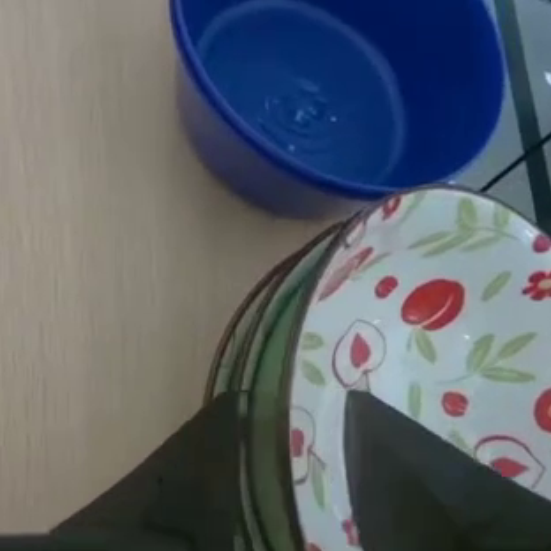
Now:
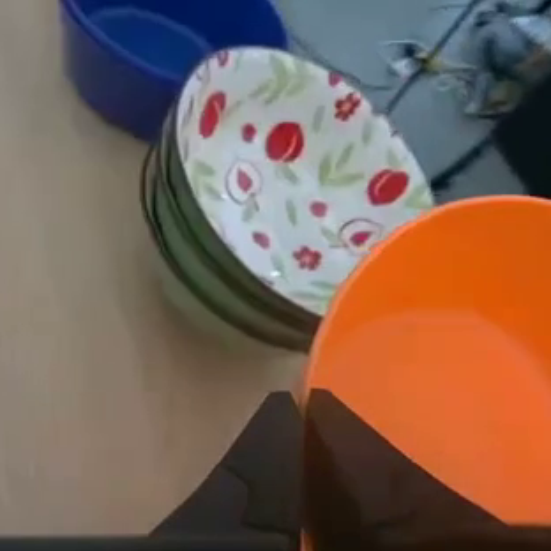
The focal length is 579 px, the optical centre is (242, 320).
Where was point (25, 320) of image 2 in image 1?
[39, 483]
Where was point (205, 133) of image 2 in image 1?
[326, 294]
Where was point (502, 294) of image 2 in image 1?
out of view
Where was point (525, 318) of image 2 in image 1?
out of view
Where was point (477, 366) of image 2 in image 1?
out of view
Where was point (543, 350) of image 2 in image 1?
out of view
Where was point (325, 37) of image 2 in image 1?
out of view
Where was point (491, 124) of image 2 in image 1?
out of view
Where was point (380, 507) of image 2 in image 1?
on the gripper
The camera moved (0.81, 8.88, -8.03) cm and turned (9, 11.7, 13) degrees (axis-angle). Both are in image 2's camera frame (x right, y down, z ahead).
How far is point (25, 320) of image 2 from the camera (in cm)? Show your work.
In image 1: (39, 483)
Lens distortion: small
Without the rotation = (39, 483) rotated by (-9, -11.7, -13) degrees = (-63, 673)
Disparity in y = 673 - 320 = 353 px
Pixels from centre = 673 - 320 = 353 px
Depth = (focal length · move down - pixels from centre · move ahead) / disparity = (579 · 8.88 - 353 · (-8.03)) / 353 = (5141.52 - (-2834.59)) / 353 = 7976.11 / 353 = 22.6 cm
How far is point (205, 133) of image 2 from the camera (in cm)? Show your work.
In image 1: (326, 294)
Lens distortion: small
Without the rotation = (326, 294) rotated by (-9, -11.7, -13) degrees = (210, 380)
Disparity in y = 380 - 133 = 247 px
Pixels from centre = 380 - 320 = 60 px
Depth = (focal length · move down - pixels from centre · move ahead) / disparity = (579 · 8.88 - 60 · (-8.03)) / 247 = (5141.52 - (-481.8)) / 247 = 5623.32 / 247 = 22.8 cm
